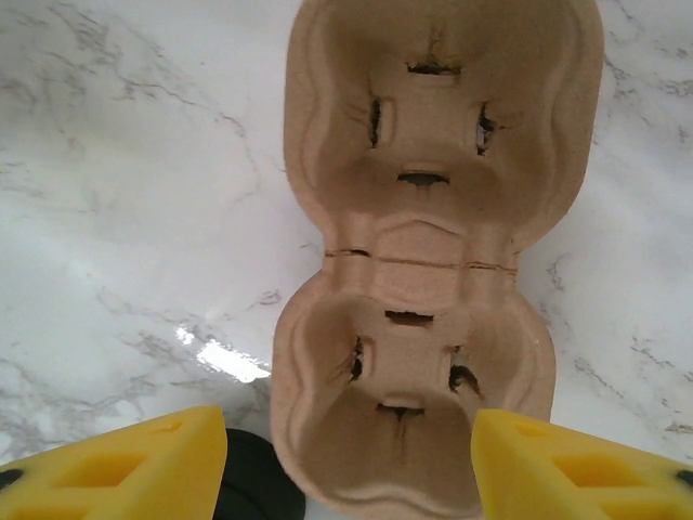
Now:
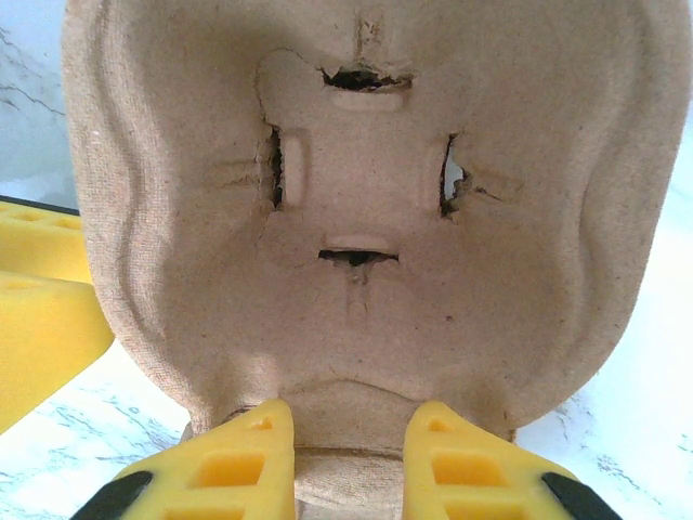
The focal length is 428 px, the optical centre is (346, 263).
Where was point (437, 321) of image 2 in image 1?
[466, 211]
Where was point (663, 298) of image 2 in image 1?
[611, 233]
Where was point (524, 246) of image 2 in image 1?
[518, 159]
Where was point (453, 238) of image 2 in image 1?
[472, 172]
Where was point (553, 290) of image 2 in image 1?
[536, 177]
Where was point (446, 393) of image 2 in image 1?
[475, 242]
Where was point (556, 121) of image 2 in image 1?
[533, 85]
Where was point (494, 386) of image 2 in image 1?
[503, 236]
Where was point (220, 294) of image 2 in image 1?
[332, 188]
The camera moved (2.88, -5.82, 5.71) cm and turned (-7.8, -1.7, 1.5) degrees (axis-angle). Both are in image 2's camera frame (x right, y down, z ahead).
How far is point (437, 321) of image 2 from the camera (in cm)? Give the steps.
Same point in image 1: (466, 211)
Lens distortion: small
Corrected for the turn = (466, 211) rotated by (7.8, 1.7, -1.5) degrees = (481, 146)
Shift in y = 146 − 321 = -175 px
Pixels from centre = 146 − 263 = -117 px
Depth = (focal length × move down − pixels from centre × move ahead) / shift = (428 × (-5.82) − (-117) × 5.71) / (-175) = (-2490.96 − (-668.07)) / (-175) = -1822.89 / (-175) = 10.4 cm
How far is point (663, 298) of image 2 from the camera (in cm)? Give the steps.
Same point in image 1: (611, 233)
Lens distortion: small
Corrected for the turn = (611, 233) rotated by (7.8, 1.7, -1.5) degrees = (633, 165)
Shift in y = 165 − 298 = -133 px
Pixels from centre = 165 − 263 = -98 px
Depth = (focal length × move down − pixels from centre × move ahead) / shift = (428 × (-5.82) − (-98) × 5.71) / (-133) = (-2490.96 − (-559.58)) / (-133) = -1931.38 / (-133) = 14.5 cm
